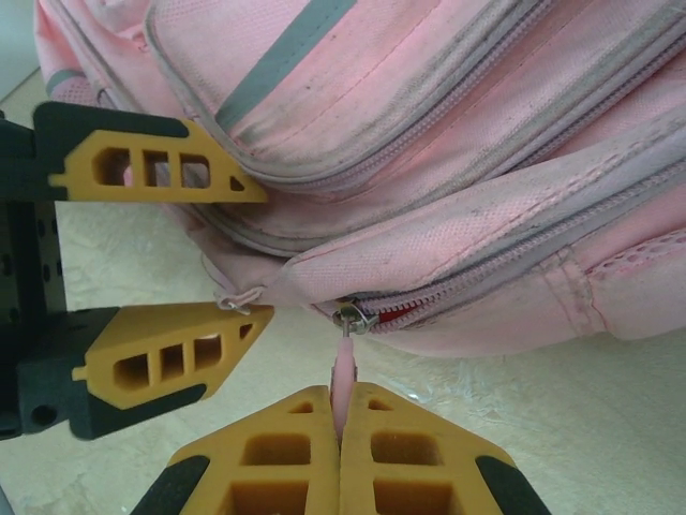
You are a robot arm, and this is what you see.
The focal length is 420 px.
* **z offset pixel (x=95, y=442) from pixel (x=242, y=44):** 11 cm
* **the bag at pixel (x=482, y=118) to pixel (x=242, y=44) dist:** 8 cm
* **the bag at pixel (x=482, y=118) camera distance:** 11 cm
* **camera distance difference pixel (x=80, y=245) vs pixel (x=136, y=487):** 8 cm
